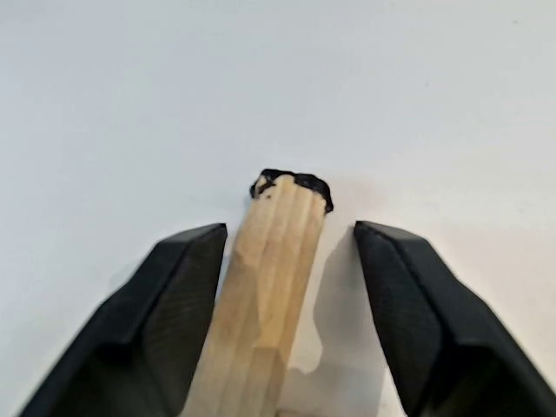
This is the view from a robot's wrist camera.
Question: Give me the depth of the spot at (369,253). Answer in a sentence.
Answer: The camera is separated from the spot at (369,253) by 8.5 centimetres.

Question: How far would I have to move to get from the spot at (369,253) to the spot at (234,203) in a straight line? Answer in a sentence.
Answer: The direct distance between the spot at (369,253) and the spot at (234,203) works out to 5.3 centimetres.

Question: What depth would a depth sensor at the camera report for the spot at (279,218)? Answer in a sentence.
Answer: Relative to the camera, the spot at (279,218) sits at a depth of 9.1 centimetres.

